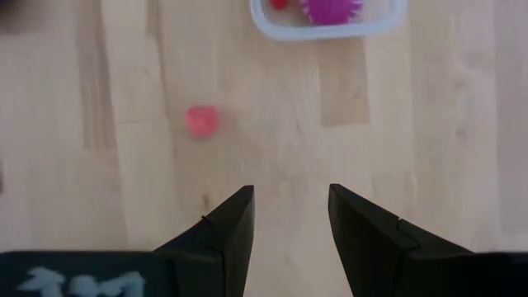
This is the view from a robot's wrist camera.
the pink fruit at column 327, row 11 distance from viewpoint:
21.3 centimetres
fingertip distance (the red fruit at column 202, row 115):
15.4 centimetres
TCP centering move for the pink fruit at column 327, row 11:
right by 3.9 centimetres and up by 8.5 centimetres
